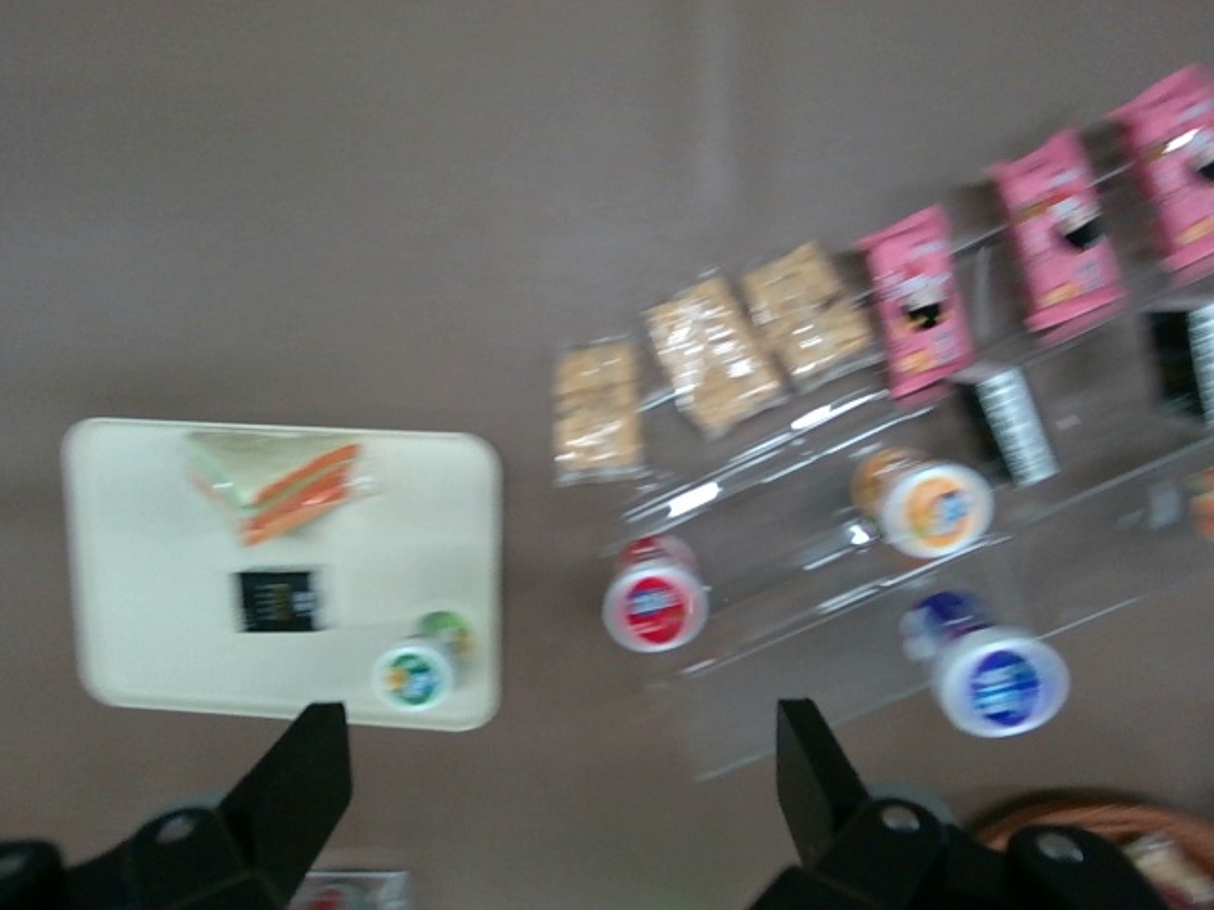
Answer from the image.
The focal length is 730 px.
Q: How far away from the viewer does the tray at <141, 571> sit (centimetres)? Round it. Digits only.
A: 65
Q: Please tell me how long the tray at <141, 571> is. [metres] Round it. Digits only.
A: 0.39
